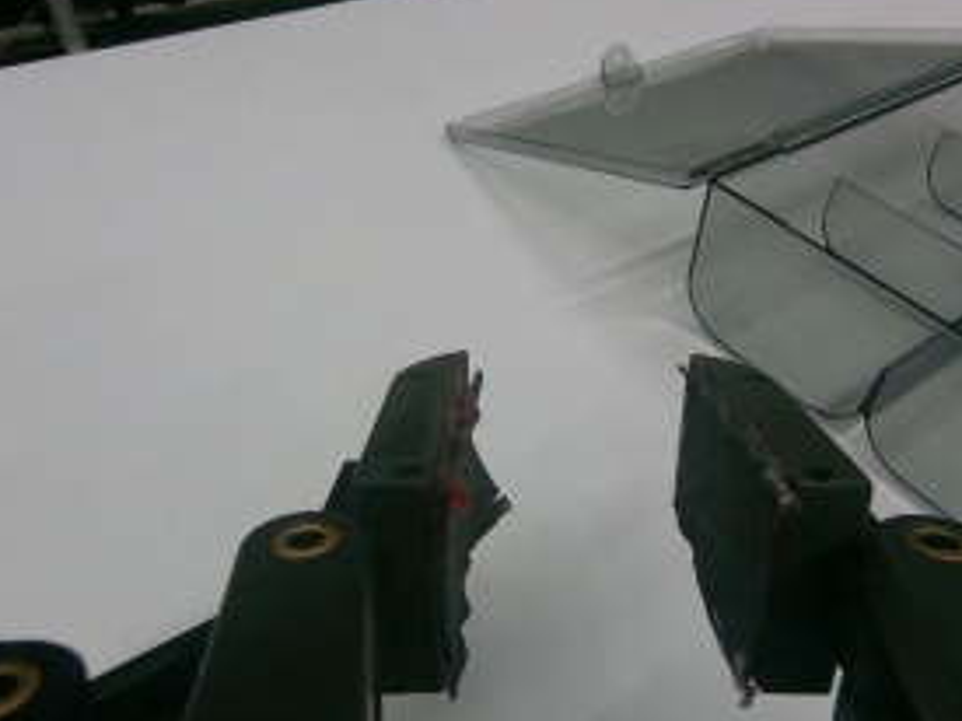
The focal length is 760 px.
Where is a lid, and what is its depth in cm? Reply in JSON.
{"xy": [673, 120], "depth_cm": 29.9}
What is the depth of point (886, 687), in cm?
6.5
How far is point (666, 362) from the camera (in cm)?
20.8
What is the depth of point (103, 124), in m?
0.29
